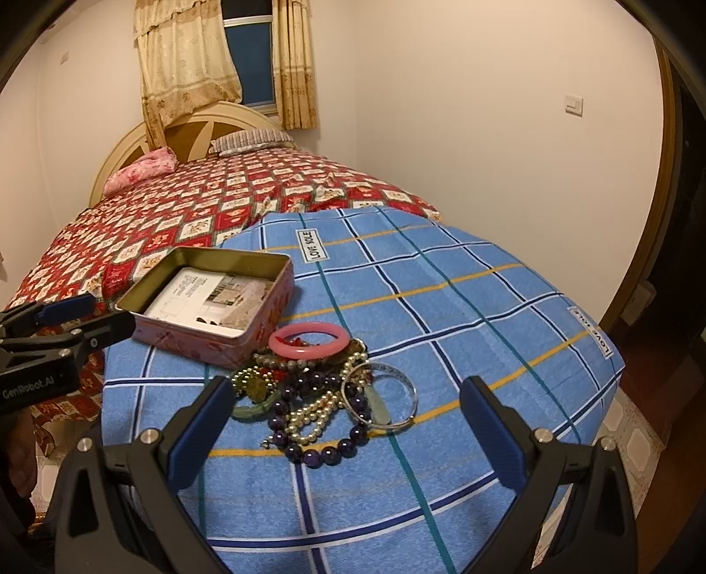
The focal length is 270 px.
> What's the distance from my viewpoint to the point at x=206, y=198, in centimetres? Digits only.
74.4
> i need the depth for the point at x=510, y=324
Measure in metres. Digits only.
0.272
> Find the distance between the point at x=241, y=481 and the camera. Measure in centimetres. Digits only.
15.7
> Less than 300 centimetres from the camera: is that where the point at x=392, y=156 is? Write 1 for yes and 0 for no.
1
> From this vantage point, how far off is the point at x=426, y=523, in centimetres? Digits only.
12.7
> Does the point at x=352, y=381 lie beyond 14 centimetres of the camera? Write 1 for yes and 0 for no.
1
